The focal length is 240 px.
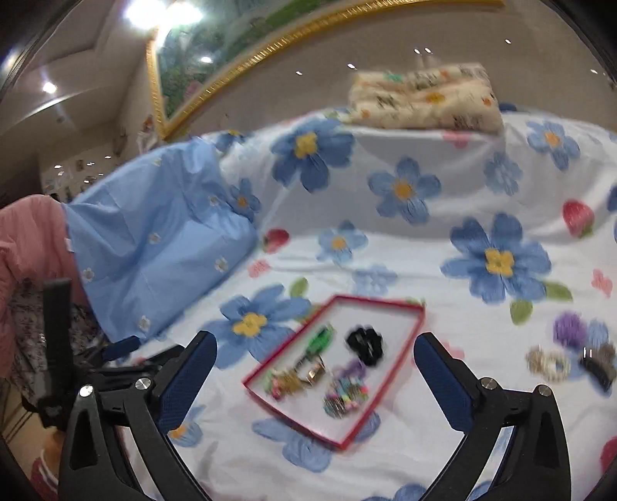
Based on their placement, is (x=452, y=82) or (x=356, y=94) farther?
(x=356, y=94)

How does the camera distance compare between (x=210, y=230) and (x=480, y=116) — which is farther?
(x=210, y=230)

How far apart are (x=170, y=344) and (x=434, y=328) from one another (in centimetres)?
60.3

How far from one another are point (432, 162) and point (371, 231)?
246 millimetres

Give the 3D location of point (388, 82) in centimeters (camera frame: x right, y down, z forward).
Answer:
(22.0, -53.7, 52.5)

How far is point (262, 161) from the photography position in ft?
2.32

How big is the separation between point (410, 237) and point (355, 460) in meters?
0.50

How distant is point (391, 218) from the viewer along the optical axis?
1.875ft

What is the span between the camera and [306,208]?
2.270ft

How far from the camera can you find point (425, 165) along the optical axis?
49.4cm

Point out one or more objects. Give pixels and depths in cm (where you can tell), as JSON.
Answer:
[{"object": "light-blue pillow", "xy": [154, 239], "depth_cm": 71.8}, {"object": "red-rimmed tray", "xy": [418, 322], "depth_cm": 36.8}, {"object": "black scrunchie", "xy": [364, 343], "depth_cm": 38.1}, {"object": "folded patterned quilt", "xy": [424, 98], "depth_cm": 47.1}, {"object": "pearl band", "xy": [548, 364]}, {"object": "green clip", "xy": [320, 337], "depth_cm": 43.5}]

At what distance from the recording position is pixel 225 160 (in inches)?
33.57

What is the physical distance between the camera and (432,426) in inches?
8.63

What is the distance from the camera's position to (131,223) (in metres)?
0.63

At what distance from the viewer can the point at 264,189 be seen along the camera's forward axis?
0.75 meters

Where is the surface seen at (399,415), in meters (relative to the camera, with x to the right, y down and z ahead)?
(0.113, 0.199, 0.252)

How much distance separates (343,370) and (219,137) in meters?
1.04

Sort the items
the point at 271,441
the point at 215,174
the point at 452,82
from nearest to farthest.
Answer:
the point at 271,441, the point at 452,82, the point at 215,174
